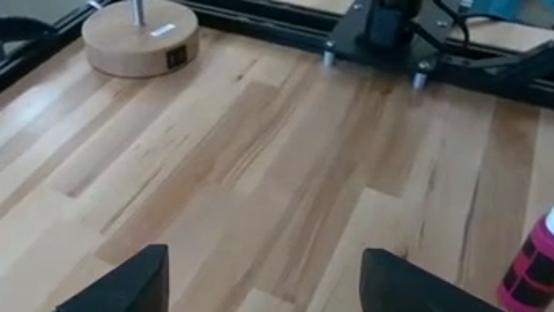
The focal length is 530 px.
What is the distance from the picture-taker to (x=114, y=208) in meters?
0.44

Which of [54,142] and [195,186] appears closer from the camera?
[195,186]

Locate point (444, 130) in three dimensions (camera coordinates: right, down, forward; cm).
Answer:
(16.6, -2.4, 55.3)

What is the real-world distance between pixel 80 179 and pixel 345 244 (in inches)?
9.57

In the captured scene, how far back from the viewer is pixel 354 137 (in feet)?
1.76

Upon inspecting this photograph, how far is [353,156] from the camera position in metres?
0.51

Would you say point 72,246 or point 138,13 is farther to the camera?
point 138,13

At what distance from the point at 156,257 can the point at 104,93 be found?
1.691 feet

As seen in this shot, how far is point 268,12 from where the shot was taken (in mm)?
707

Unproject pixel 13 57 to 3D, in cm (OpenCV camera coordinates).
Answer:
(-30.7, -11.5, 59.0)

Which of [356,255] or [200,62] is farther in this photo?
[200,62]

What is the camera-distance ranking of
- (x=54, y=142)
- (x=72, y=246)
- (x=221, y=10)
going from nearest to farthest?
(x=72, y=246) → (x=54, y=142) → (x=221, y=10)

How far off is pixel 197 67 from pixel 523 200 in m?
0.37

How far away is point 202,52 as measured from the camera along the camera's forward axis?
650 mm

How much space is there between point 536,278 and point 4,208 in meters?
0.42

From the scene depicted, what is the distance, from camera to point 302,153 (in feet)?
1.69

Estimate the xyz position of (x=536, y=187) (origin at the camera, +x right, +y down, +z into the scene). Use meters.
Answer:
(0.230, 0.029, 0.495)

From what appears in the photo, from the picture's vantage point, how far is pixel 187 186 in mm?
469

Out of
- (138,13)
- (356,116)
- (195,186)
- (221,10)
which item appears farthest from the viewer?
(221,10)

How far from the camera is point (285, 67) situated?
2.070 feet

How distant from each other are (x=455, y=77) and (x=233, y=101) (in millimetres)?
248

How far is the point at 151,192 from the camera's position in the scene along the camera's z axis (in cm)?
46.0

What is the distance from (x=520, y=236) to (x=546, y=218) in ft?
0.34
